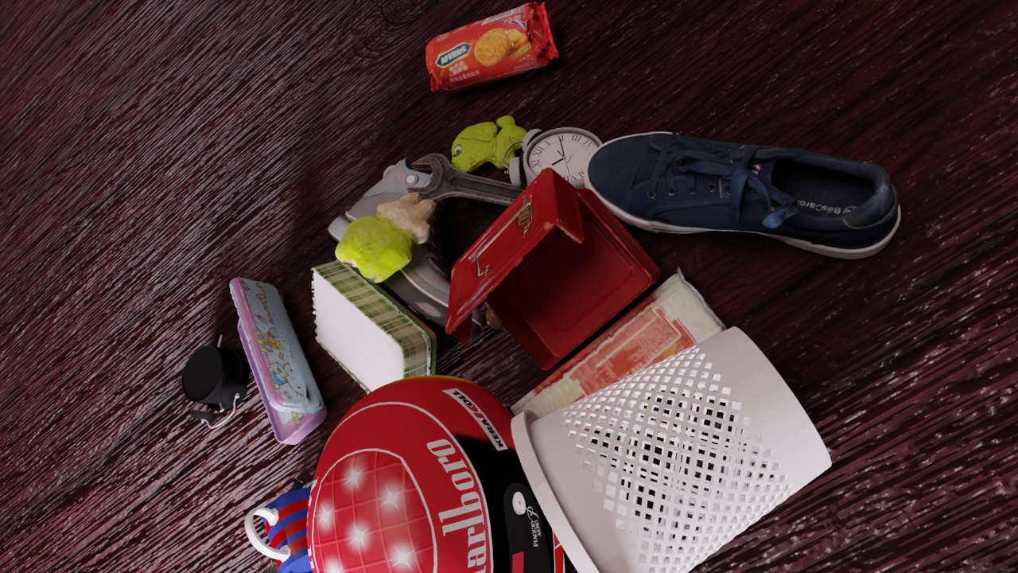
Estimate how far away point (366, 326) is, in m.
0.818
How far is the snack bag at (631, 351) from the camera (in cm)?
72.4
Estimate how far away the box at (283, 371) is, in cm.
93.0
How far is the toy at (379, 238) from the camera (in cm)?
81.0
